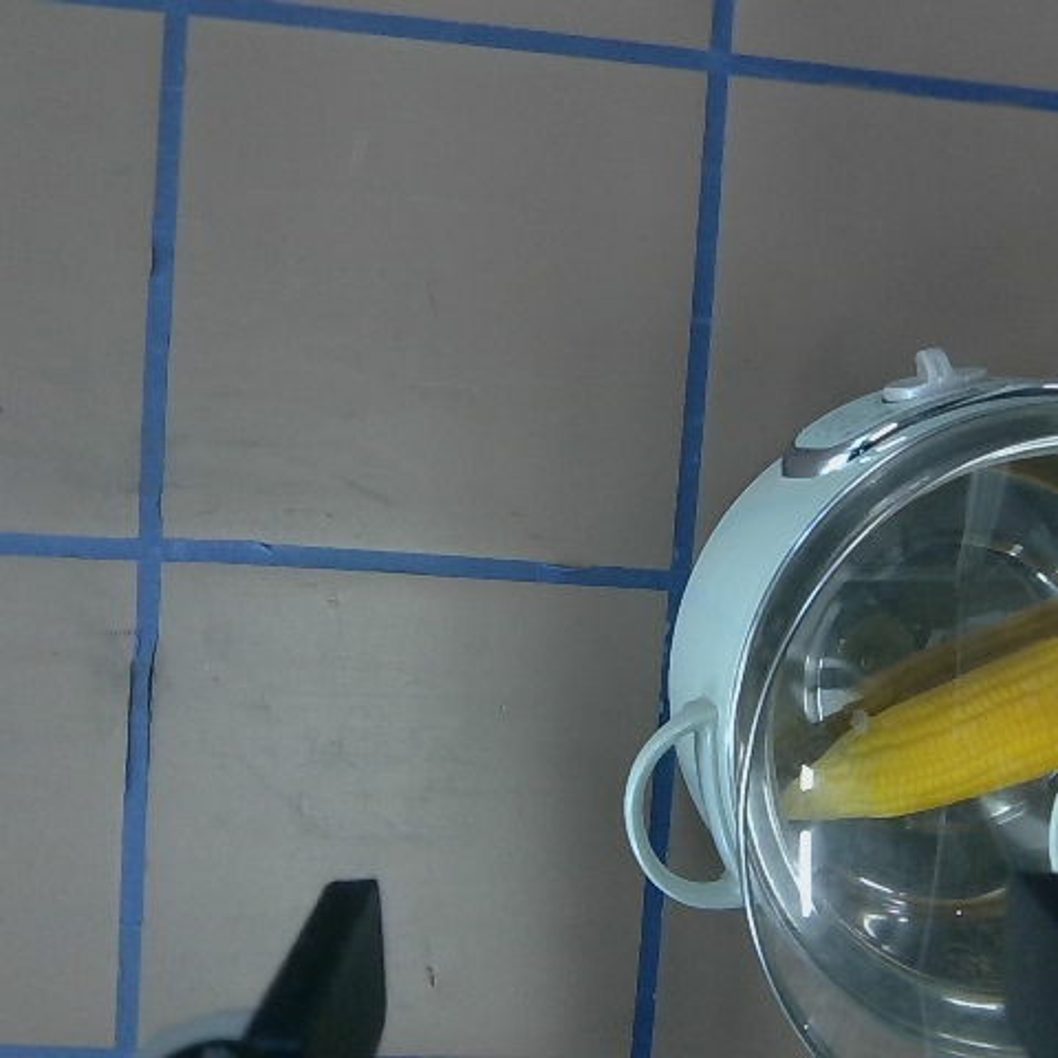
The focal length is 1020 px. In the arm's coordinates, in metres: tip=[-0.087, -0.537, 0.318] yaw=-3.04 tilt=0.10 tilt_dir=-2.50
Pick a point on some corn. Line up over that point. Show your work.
Corn: pixel (1008, 721)
Spot straight below the gripper: (576, 619)
Error right in the picture ≈ 0.164 m
Error up in the picture ≈ -0.030 m
Picture right, in the arm's axes = (cos(yaw), sin(yaw)) = (cos(-3.04), sin(-3.04)) = (-0.995, -0.101)
Picture up, in the arm's axes = (-sin(yaw), cos(yaw)) = (0.101, -0.995)
Move = error right * picture right + error up * picture up = 0.164 * (-0.995, -0.101) + (-0.030) * (0.101, -0.995) = (-0.166, 0.013) m
Goal = tip + move = (-0.087, -0.537) + (-0.166, 0.013) = (-0.253, -0.524) m
Distance to move = sqrt((-0.166)^2 + 0.013^2) = 0.167 m
Lined up before the move (within 0.02 m)? 0.167 >= 0.02, so no
